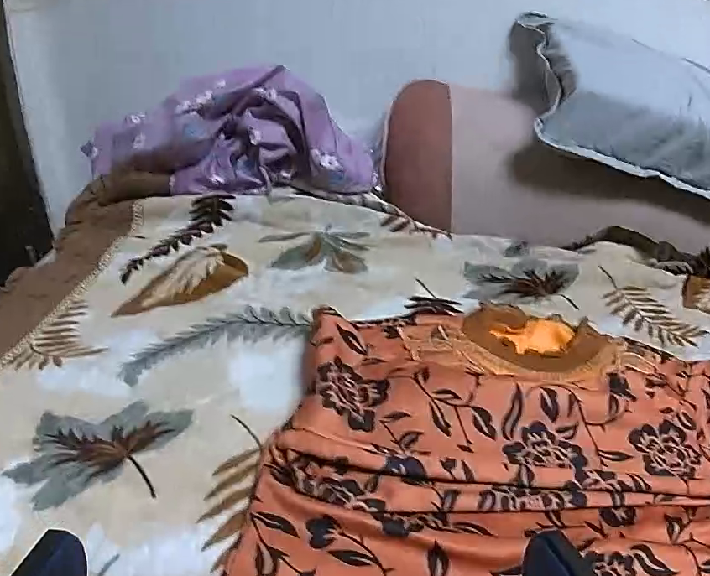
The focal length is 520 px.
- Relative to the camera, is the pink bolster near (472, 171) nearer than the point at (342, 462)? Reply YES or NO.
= NO
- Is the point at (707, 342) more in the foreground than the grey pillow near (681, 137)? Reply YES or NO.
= YES
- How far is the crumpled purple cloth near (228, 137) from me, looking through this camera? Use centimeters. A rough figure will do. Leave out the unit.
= 77
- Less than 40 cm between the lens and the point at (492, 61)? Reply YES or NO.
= NO
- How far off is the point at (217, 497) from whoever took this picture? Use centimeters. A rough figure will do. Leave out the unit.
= 35
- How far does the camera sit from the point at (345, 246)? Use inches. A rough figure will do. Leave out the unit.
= 28
